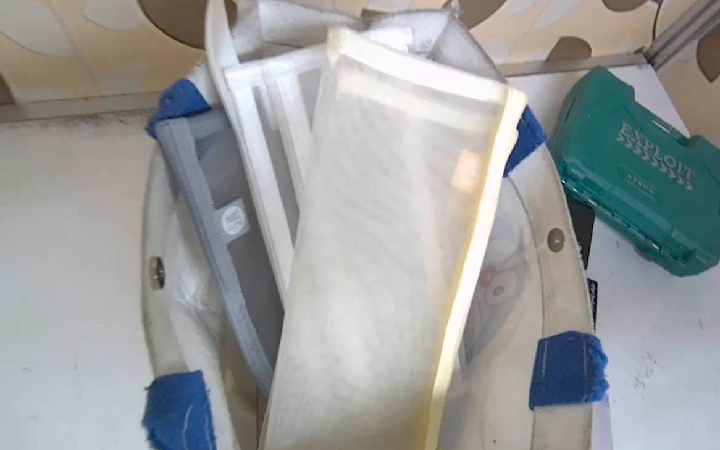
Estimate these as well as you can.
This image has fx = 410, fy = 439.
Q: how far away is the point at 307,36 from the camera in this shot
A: 25.2 centimetres
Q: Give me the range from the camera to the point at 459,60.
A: 27.7 centimetres
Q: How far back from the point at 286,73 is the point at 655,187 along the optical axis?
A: 30.8 centimetres
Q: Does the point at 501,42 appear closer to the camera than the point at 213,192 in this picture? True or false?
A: false
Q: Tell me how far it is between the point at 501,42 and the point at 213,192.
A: 51.9 centimetres
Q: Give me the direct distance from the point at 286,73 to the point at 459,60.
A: 12.0 centimetres
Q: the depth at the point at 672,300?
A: 53.2 centimetres
